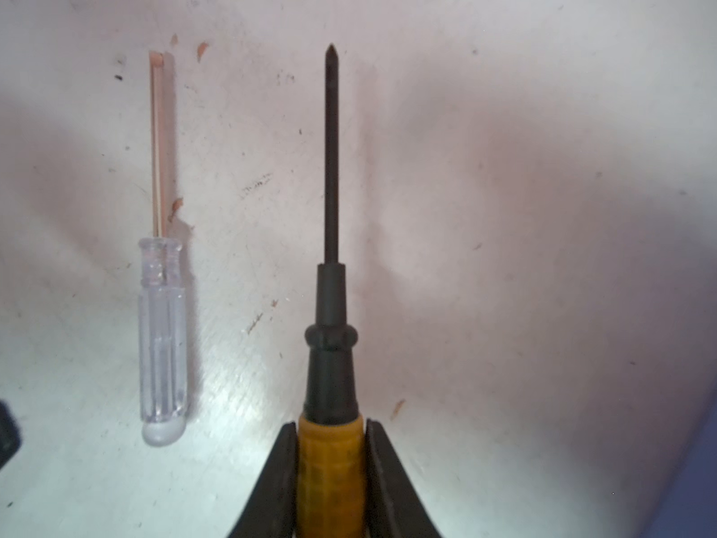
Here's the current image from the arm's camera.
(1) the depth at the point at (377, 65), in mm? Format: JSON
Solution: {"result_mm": 129}
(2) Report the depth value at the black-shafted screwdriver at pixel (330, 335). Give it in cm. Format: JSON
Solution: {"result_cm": 8.4}
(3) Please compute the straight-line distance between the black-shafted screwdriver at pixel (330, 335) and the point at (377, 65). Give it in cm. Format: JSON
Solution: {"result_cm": 10.9}
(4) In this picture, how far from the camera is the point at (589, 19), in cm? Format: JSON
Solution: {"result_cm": 14.0}
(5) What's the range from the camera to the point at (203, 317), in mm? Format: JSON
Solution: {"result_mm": 120}
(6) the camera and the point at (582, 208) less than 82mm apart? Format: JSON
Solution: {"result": false}
